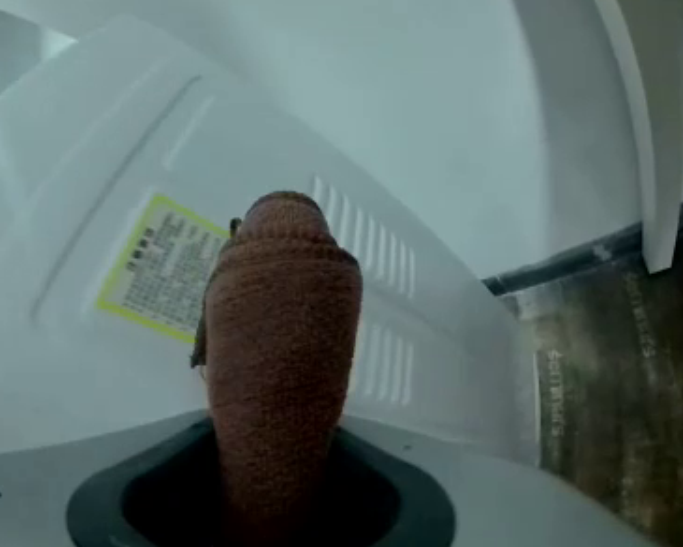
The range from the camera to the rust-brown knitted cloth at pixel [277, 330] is 68 mm.
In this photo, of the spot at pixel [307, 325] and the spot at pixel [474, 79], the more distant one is the spot at pixel [474, 79].
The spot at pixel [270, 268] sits 71 mm from the camera.
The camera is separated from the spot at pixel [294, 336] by 69 mm.
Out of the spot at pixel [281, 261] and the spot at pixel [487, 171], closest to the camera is the spot at pixel [281, 261].
